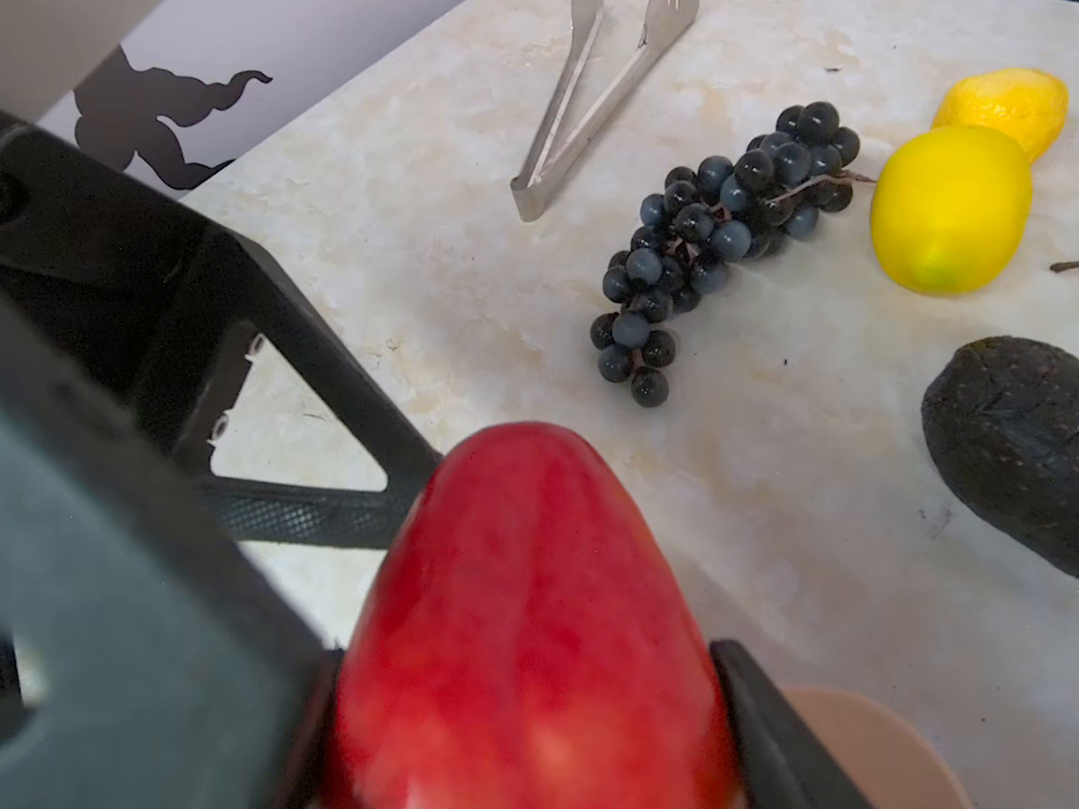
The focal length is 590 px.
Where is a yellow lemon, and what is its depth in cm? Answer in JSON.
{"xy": [951, 200], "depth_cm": 25.4}
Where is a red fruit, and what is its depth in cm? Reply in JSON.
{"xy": [451, 807], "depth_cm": 6.5}
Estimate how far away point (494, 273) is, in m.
0.373
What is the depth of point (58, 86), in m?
0.100
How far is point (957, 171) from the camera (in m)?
0.257
